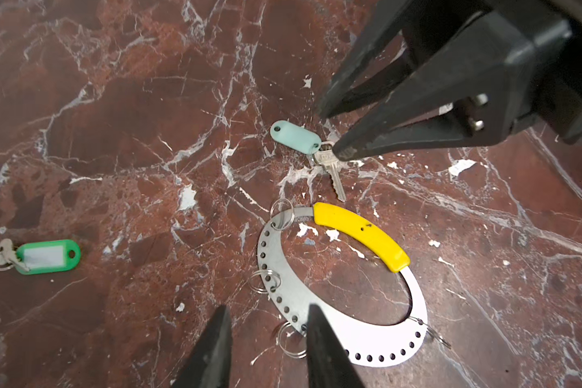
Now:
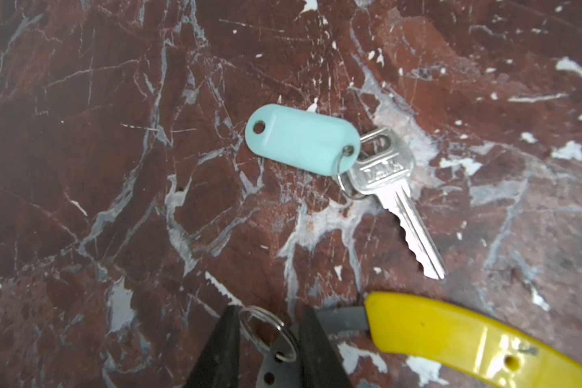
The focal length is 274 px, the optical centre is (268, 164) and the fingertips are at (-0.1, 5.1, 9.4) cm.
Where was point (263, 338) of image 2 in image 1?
[265, 218]
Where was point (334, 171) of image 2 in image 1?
[309, 152]
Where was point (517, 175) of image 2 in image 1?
[375, 169]
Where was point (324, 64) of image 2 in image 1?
[310, 111]
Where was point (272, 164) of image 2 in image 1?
[280, 146]
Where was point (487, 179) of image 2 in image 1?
[365, 169]
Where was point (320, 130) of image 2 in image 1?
[305, 135]
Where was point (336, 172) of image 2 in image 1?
[309, 153]
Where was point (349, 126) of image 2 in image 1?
[317, 136]
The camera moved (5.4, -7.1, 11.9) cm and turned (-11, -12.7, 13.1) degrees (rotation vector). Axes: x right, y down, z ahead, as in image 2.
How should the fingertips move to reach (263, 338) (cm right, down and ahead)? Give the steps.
Match in image 1: (265, 218)
Lens distortion: small
Corrected for the turn = (265, 218) rotated by (11, 12.7, -13.1) degrees = (332, 158)
Disparity in y = 158 - 338 = -180 px
Pixels from centre = 158 - 164 = -6 px
Depth = (focal length * move down - pixels from centre * move ahead) / disparity = (274 * (-7.1) - (-6) * 11.9) / (-180) = (-1945.4 - (-71.4)) / (-180) = -1874 / (-180) = 10.4 cm
Right of the camera: about -0.2 cm
Down from the camera: about 6.2 cm
Offset = (right, down, depth) - fingertips = (-0.2, 6.2, 10.4) - (-0.1, 5.1, 9.4) = (-0.1, 1.1, 1.0) cm
Is that point where the fingertips would close? maybe
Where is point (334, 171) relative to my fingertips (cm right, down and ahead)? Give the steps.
Match in image 1: (309, 152)
Lens distortion: small
Corrected for the turn = (309, 152) rotated by (11, 12.7, -13.1) degrees = (366, 79)
Disparity in y = 79 - 171 = -92 px
Pixels from centre = 79 - 164 = -85 px
Depth = (focal length * move down - pixels from centre * move ahead) / disparity = (274 * (-7.1) - (-85) * 11.9) / (-92) = (-1945.4 - (-1011.5)) / (-92) = -933.9 / (-92) = 10.2 cm
Right of the camera = (x - centre x) * depth / focal length = (334 - 268) * 10.2 / 274 = 2.5 cm
Down from the camera = (y - centre y) * depth / focal length = (171 - 164) * 10.2 / 274 = 0.3 cm
Offset = (right, down, depth) - fingertips = (2.5, 0.3, 10.2) - (-0.1, 5.1, 9.4) = (2.6, -4.8, 0.8) cm
Is that point where the fingertips would close? no
